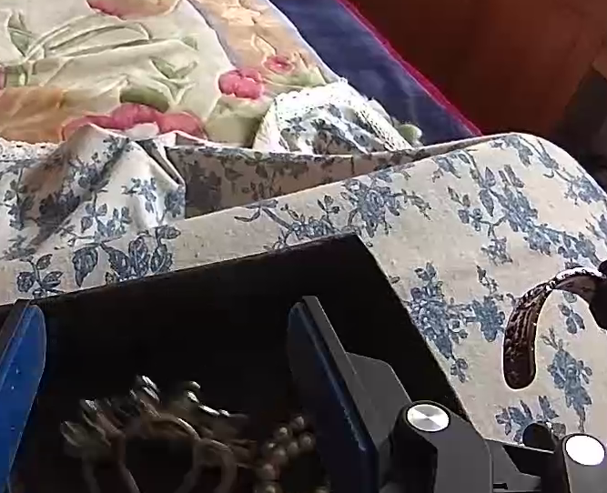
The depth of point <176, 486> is 17.3 centimeters.
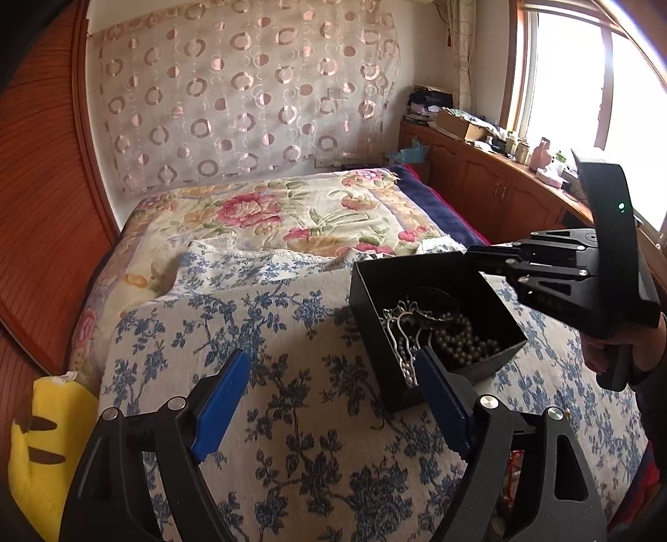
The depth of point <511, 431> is 5.2 centimeters.
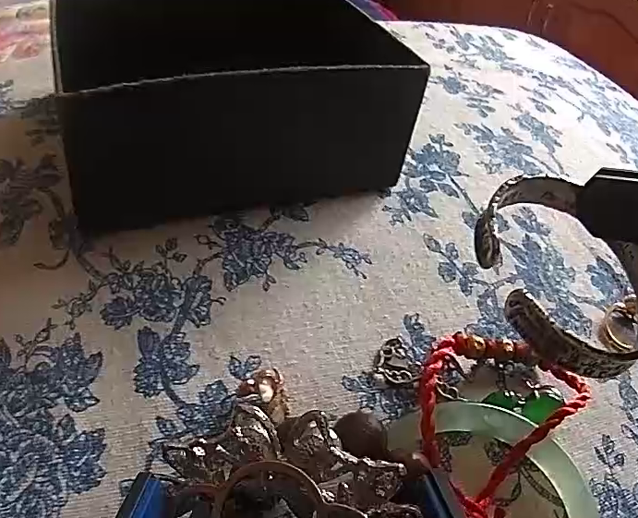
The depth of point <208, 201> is 20.0 centimeters.
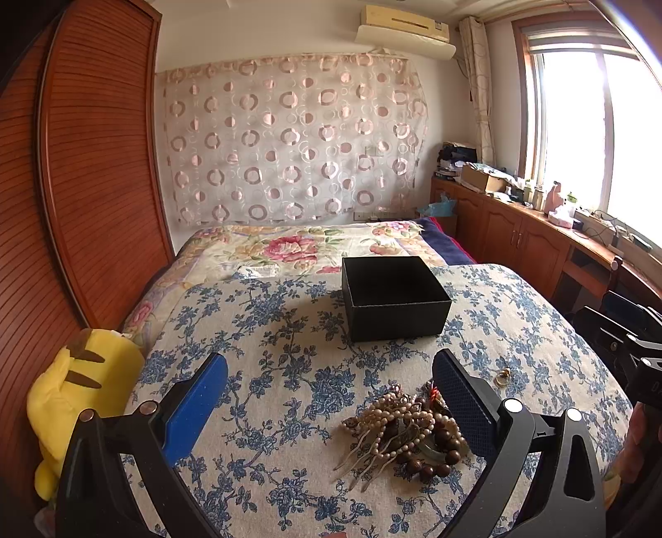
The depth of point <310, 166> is 195.8 centimeters.
